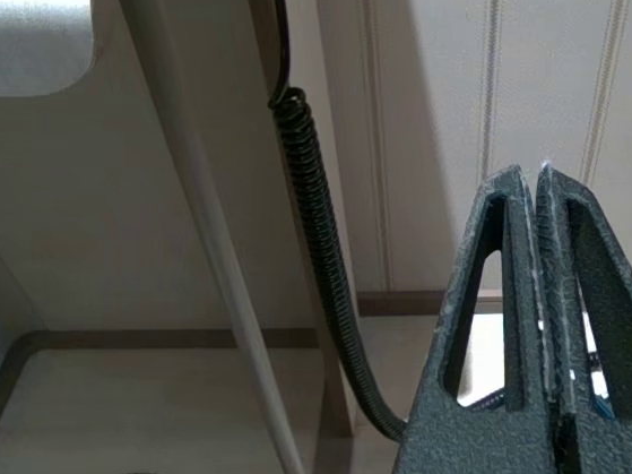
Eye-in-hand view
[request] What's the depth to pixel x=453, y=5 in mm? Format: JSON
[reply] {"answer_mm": 717}
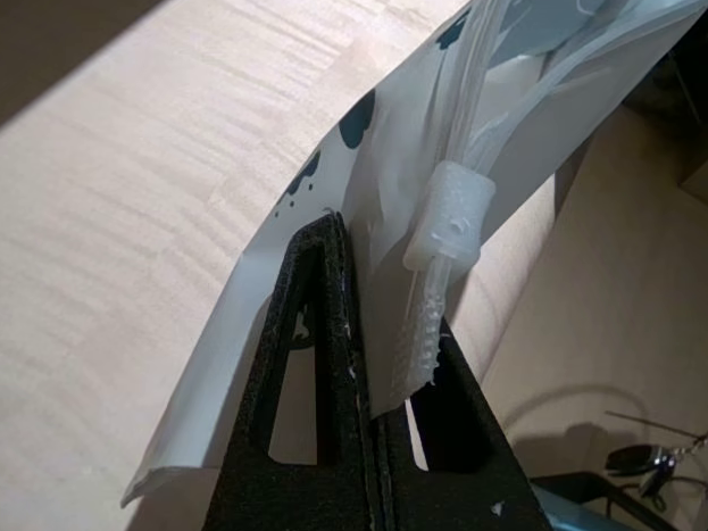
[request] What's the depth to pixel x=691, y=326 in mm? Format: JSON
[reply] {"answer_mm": 1410}
